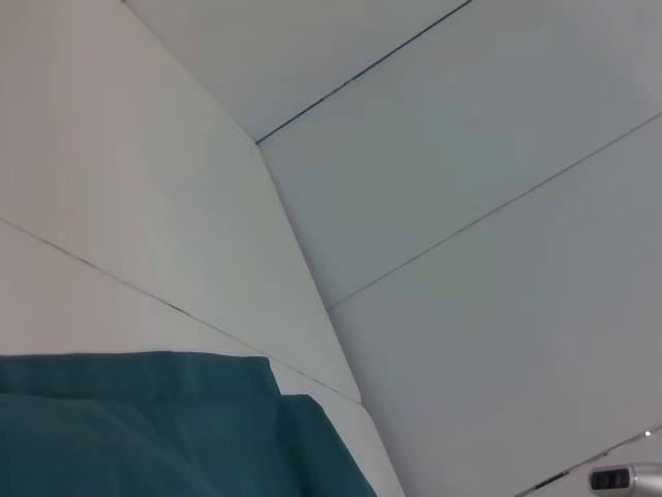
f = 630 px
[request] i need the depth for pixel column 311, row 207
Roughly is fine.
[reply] About 112 cm.
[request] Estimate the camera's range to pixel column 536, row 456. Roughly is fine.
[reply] It's about 85 cm away.
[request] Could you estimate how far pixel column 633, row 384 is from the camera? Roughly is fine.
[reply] About 83 cm from the camera.
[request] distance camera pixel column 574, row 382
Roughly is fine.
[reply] It's about 86 cm away.
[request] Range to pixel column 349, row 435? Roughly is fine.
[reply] It's about 79 cm away.
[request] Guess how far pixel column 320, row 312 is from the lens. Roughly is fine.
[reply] 99 cm or so.
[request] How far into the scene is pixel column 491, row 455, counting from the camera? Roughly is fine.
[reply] Approximately 87 cm.
